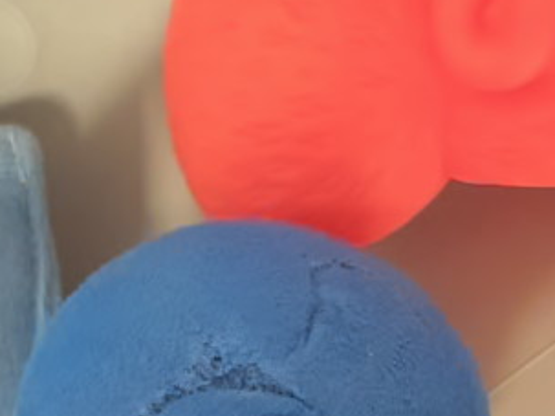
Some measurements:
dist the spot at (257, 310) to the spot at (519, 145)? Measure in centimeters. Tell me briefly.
Roughly 4.4 centimeters in a straight line.

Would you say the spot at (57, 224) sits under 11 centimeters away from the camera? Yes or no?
No

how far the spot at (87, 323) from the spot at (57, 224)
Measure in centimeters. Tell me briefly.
Straight line: 6.0 centimeters.

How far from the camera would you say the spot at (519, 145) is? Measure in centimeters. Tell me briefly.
Roughly 11.9 centimeters.

